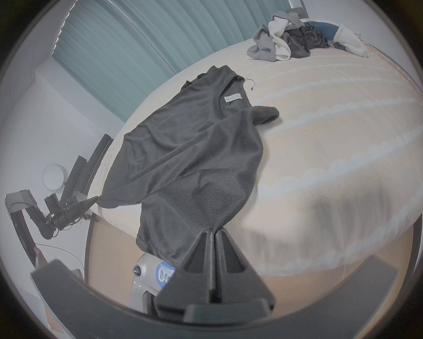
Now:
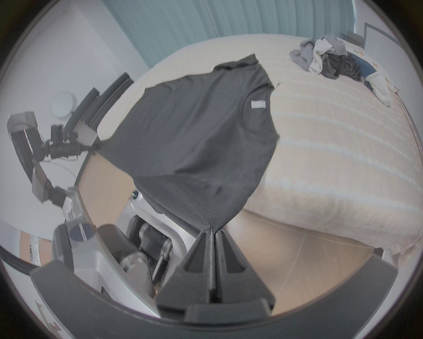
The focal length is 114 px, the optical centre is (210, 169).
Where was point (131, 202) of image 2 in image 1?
[137, 280]
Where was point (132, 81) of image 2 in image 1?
[113, 139]
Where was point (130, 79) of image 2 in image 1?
[111, 138]
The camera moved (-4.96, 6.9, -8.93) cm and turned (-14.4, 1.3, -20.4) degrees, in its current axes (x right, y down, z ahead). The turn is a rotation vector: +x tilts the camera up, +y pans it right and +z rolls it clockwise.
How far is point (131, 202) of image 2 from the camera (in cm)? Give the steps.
Same point in image 1: (137, 280)
Lens distortion: too large to triangulate
Depth by eye ≈ 44.2 cm
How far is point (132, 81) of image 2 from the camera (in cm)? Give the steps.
Same point in image 1: (113, 139)
Lens distortion: too large to triangulate
Depth by eye ≈ 164.7 cm
